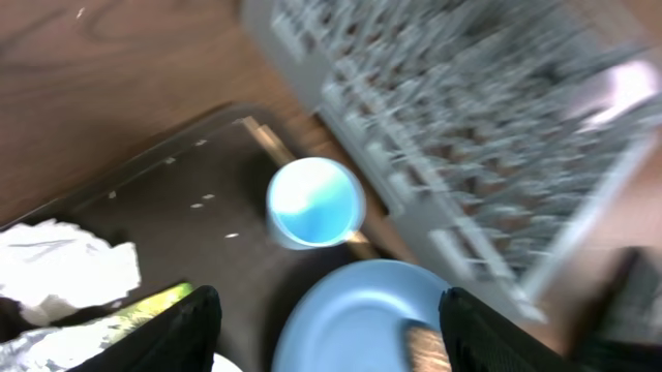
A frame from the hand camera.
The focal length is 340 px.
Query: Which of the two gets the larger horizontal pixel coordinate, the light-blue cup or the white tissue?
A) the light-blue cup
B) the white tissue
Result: A) the light-blue cup
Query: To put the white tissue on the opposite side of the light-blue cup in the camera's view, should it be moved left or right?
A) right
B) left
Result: A) right
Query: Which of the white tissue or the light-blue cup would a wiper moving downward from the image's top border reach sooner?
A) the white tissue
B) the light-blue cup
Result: B) the light-blue cup
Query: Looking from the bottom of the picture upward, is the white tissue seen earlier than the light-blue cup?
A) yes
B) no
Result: A) yes
